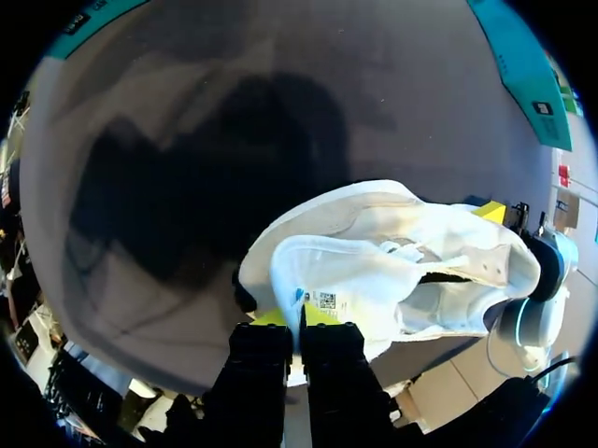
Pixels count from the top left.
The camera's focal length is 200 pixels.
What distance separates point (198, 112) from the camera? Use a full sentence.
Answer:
As far as I can tell, point (198, 112) is 4.7 in from the camera.
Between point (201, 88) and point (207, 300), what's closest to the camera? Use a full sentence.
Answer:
From the camera's viewpoint, the closer of point (201, 88) and point (207, 300) is point (201, 88).
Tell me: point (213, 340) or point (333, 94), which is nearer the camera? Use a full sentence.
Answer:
In the depth comparison of point (213, 340) and point (333, 94), the closer one is point (333, 94).
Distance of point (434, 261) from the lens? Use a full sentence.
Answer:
The estimated depth of point (434, 261) from the camera is 6.1 in.
